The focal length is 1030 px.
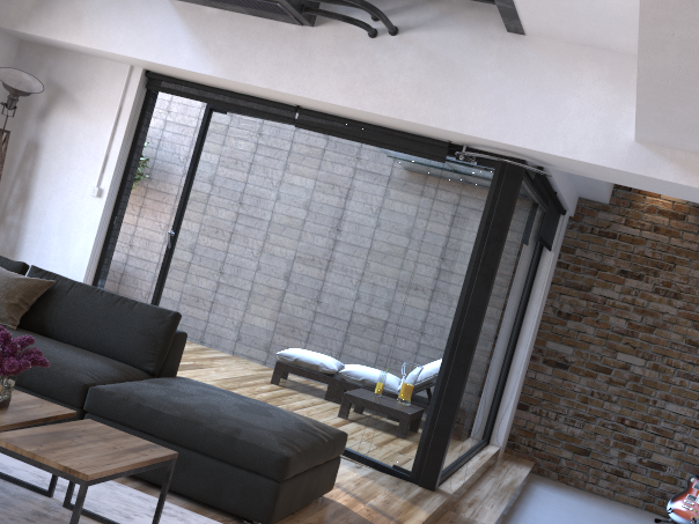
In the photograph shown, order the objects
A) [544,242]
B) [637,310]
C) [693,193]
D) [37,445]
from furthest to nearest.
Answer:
[637,310], [544,242], [693,193], [37,445]

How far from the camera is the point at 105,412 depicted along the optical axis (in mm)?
4611

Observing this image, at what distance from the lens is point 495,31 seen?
575 centimetres

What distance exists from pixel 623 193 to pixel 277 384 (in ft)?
12.6

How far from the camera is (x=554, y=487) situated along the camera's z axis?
8743mm

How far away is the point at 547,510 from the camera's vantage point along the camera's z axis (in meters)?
7.69

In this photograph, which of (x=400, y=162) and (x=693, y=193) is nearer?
(x=693, y=193)

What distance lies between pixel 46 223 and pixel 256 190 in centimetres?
146

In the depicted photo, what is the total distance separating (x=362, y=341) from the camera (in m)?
6.61

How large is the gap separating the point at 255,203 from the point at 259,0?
1888 mm

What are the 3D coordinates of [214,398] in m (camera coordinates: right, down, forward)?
(-0.66, 0.67, 5.01)

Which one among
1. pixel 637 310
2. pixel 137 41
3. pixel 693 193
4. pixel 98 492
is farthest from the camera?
pixel 637 310

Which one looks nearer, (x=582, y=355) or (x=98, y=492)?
(x=98, y=492)

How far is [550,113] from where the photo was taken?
565cm

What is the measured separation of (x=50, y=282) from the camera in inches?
217

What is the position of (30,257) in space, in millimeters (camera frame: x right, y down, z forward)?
(-2171, -30, 6885)

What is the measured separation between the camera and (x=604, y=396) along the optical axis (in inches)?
353

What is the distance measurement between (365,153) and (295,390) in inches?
64.5

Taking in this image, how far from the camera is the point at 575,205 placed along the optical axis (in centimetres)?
903

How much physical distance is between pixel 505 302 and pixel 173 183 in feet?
13.4

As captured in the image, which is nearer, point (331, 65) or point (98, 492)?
point (98, 492)

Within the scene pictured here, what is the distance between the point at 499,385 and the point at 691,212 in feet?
7.28

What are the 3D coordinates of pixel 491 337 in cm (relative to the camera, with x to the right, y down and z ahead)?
(98, 52, 720)
